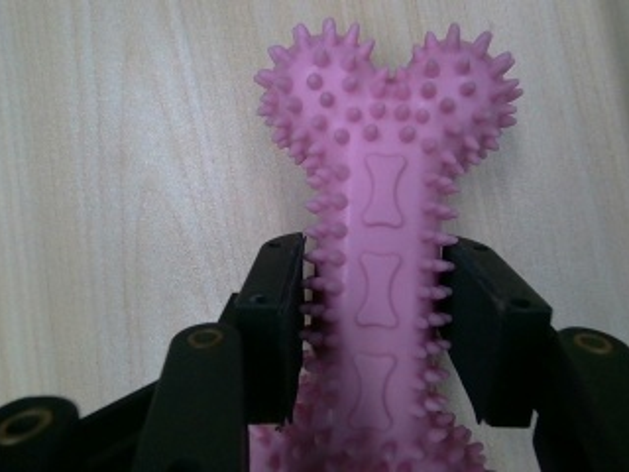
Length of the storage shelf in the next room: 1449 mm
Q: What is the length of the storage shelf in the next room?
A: The storage shelf in the next room is 1449 mm long.
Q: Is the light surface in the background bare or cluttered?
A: The visible part of the light surface is bare.
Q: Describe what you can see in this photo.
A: A pink, bone-shaped object covered in soft-looking spikes is seen against a pale wood-grain surface. Its smooth middle strip has small raised bone outlines, and its lower end runs out of the frame. Black gripper parts come in from the bottom left and bottom right.
Q: Which of the two, the spot at 616,254 or the spot at 374,362, is further from the camera?
A: The spot at 616,254.
Q: Find which of the spot at 578,248 and the spot at 337,368 lies farther from the camera.
A: The spot at 578,248.
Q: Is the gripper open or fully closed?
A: The gripper is partly open, with its jaws apart on either side of the pink object.
Q: Can you tell how far the pink spiked bone toy located at 386,266 is from the camera, in m?
A: 0.073 m.
